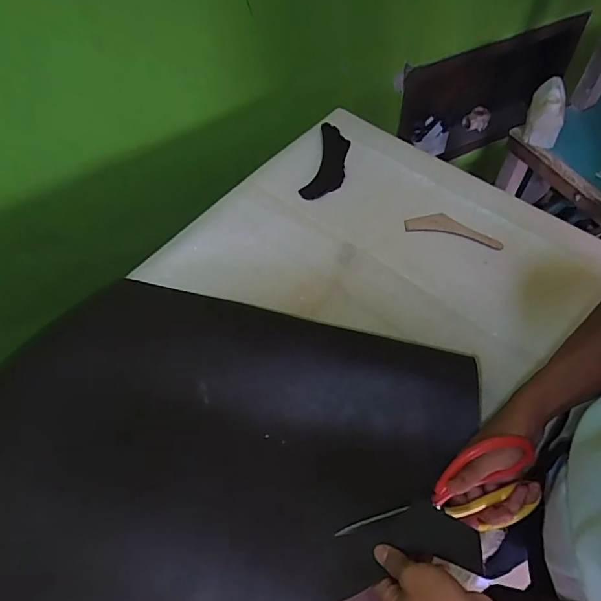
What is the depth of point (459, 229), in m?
0.71
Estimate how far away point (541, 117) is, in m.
0.93
